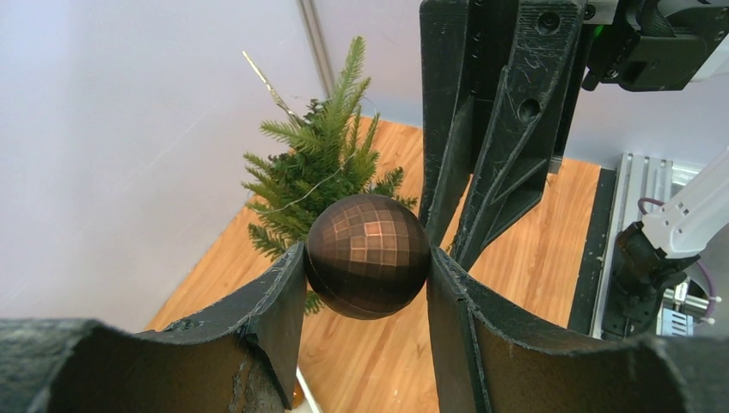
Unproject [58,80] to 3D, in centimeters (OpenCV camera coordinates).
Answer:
(-42.2, -17.5, 49.4)

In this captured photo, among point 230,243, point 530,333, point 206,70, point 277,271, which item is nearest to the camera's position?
point 530,333

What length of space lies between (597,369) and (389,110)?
3.295 ft

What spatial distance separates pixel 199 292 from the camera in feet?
2.445

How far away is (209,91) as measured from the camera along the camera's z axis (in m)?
0.708

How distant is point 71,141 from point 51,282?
0.706ft

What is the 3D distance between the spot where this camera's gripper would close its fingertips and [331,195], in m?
0.253

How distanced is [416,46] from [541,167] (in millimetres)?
732

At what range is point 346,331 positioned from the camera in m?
0.651

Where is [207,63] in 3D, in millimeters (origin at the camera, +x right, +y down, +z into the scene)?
(-304, -273, 686)

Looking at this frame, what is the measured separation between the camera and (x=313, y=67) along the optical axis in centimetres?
96.3

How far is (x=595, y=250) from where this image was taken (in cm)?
67.0

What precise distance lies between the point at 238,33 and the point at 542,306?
2.493 feet

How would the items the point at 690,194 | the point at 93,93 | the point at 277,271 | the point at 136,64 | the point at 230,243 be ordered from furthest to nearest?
the point at 230,243
the point at 136,64
the point at 93,93
the point at 690,194
the point at 277,271

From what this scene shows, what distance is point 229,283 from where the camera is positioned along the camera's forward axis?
749 mm

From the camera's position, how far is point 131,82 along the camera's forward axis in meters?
0.576

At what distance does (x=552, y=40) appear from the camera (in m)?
0.138

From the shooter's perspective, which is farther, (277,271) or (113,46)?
(113,46)

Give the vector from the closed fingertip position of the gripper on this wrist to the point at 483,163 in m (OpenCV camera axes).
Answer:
(0.049, -0.037, 0.009)

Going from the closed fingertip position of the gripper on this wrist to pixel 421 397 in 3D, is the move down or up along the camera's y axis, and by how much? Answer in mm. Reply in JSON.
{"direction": "down", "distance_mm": 272}

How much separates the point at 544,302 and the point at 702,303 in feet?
0.765

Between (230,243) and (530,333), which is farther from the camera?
(230,243)

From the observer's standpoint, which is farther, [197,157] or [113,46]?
[197,157]

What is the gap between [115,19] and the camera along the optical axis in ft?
1.751

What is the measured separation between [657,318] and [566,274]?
14.2cm

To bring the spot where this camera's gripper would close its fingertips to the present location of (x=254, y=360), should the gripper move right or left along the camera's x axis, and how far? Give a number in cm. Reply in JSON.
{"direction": "left", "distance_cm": 2.1}

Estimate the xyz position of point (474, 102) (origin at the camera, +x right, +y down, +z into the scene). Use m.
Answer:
(0.048, -0.050, 0.173)
